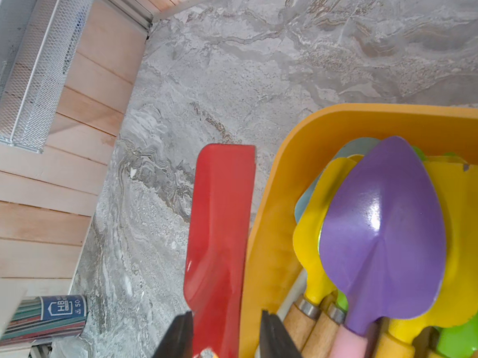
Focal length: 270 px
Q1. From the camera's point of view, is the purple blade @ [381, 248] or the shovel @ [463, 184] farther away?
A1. purple blade

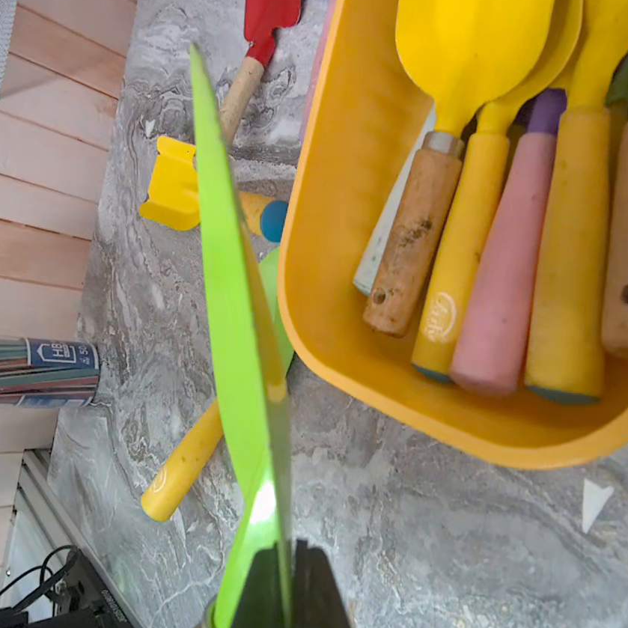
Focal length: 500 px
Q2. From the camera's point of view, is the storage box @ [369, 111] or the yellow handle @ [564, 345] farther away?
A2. storage box

